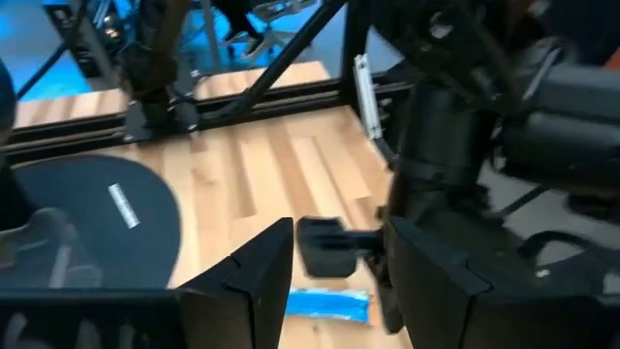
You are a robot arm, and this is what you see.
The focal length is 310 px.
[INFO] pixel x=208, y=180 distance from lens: 51cm
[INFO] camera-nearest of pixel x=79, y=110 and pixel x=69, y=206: Pixel x=69, y=206
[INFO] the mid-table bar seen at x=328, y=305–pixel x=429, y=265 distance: 32cm
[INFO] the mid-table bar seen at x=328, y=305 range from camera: 36cm
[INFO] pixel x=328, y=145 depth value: 57cm
